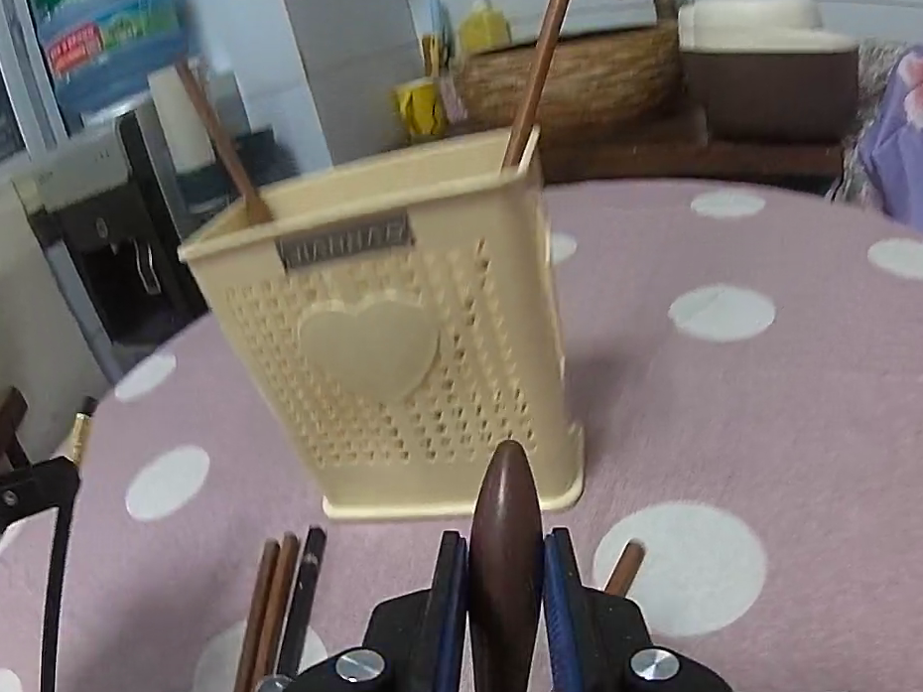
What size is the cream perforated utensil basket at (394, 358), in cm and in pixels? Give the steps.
True size ~ 16.7 cm
Edge pixels: (352, 164), (408, 516)
Size in the image = sqrt((408 - 352)**2 + (516 - 164)**2) = 356 px
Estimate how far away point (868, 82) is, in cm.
65.7
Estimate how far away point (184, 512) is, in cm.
33.1
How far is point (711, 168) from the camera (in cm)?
70.7
